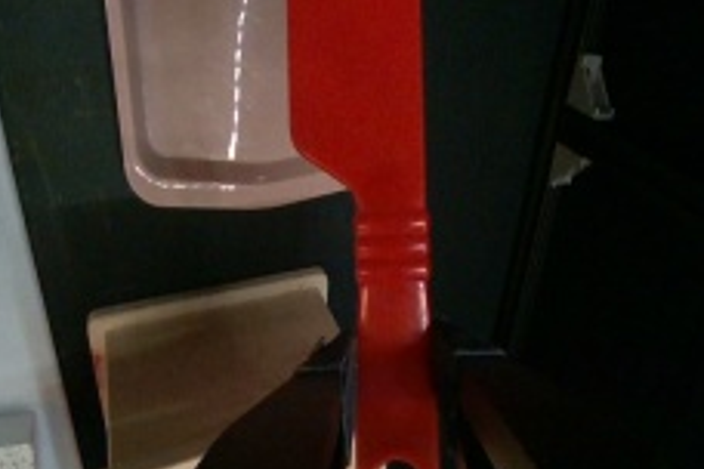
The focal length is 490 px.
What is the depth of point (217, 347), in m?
0.281
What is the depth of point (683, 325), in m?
0.320
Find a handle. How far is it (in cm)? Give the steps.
Position in the image: (396, 399)
Endpoints: (359, 388), (433, 388)
Apparent size = 433 - 359 = 74 px
Physical size ≈ 2.0 cm
Distance = focal length * physical size / apparent size = 490 * 2.0 / 74 = 13.2 cm
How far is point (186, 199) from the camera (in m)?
0.275
